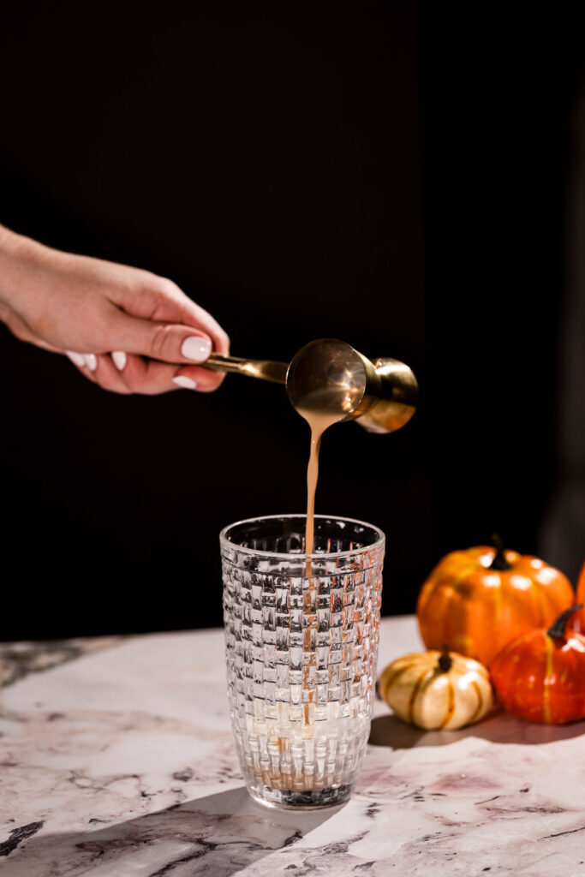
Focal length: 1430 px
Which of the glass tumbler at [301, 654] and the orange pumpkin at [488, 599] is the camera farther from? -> The orange pumpkin.
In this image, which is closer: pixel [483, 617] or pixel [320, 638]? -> Pixel [320, 638].
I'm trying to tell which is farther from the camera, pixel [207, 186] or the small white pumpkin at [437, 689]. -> Pixel [207, 186].
